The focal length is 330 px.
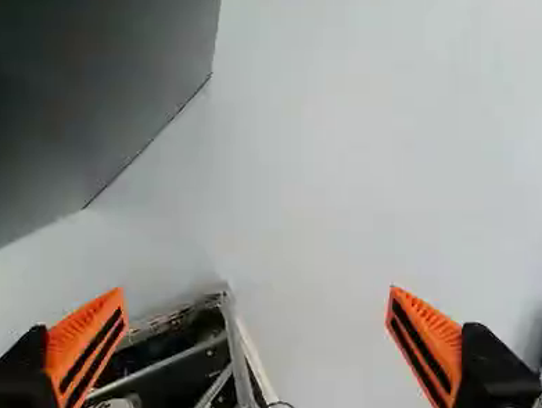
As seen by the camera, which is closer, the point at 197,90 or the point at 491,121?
the point at 197,90

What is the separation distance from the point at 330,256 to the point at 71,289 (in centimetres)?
71.9

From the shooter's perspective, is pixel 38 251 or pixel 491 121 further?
pixel 491 121

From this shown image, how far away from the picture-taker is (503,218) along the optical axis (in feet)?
3.51

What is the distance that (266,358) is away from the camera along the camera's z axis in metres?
0.97

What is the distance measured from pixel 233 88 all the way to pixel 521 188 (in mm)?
933

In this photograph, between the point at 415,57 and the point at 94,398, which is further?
the point at 415,57

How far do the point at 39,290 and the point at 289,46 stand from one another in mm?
900

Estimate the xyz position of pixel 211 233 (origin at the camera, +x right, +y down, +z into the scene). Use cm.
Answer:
(-16.2, 8.2, 88.5)

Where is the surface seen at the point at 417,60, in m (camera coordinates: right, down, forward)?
(0.394, -0.384, 0.931)

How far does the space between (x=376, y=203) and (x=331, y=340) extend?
1.448 ft

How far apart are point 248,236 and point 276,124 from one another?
308 millimetres

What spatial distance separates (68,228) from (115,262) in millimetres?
146

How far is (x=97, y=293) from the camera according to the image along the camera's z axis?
2.787 ft

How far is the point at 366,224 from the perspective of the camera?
0.97 metres

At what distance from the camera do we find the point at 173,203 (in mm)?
855

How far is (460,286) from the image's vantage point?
107.5 centimetres

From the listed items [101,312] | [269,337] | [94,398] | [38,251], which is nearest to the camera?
[101,312]

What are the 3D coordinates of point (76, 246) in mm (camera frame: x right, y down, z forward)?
(-502, 110, 821)

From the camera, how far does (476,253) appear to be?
1068 millimetres

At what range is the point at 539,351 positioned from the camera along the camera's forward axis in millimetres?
1193

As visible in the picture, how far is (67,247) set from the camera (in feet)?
2.68

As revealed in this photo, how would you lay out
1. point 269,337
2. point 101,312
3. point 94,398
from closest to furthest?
point 101,312, point 94,398, point 269,337
